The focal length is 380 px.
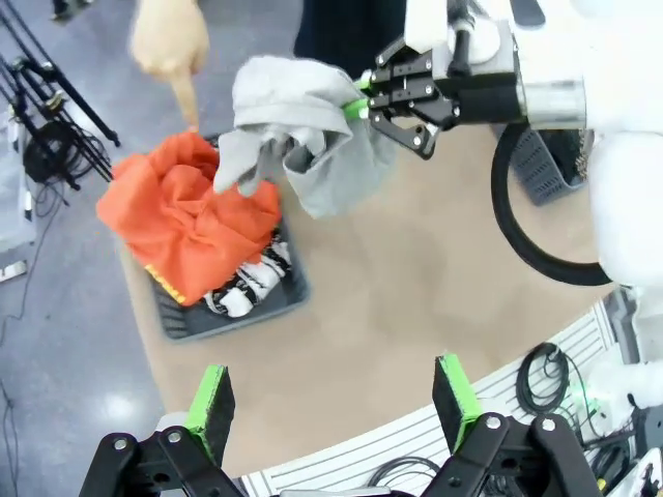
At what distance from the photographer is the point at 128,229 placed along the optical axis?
1.510 feet

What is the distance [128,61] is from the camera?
175.4 centimetres

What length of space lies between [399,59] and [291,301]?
438 millimetres

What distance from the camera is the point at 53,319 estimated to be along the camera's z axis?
134.2 centimetres

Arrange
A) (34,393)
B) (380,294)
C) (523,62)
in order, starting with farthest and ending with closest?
(34,393) > (380,294) > (523,62)

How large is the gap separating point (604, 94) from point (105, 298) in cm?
171.1

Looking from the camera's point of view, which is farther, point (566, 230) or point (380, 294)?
point (566, 230)

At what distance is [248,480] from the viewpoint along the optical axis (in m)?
0.666

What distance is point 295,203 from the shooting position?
0.685 metres

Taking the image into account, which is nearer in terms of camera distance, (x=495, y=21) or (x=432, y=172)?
(x=495, y=21)

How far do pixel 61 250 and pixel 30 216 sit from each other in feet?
0.815

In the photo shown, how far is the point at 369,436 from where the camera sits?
2.366ft

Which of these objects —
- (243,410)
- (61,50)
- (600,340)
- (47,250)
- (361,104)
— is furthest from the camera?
(61,50)

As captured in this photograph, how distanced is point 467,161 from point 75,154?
1.813 m

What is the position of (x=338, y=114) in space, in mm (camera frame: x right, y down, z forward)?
(7, -121, 323)

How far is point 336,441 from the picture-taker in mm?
580

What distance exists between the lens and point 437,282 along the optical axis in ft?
2.230

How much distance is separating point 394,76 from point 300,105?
0.280 feet

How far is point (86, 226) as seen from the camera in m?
1.477

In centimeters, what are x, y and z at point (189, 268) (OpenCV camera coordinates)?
(-19.5, 2.7, 49.3)

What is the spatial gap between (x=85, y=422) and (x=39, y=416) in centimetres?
26.7

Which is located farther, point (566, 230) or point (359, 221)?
point (566, 230)

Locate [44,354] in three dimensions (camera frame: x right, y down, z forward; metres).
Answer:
(-1.290, 0.475, 1.291)
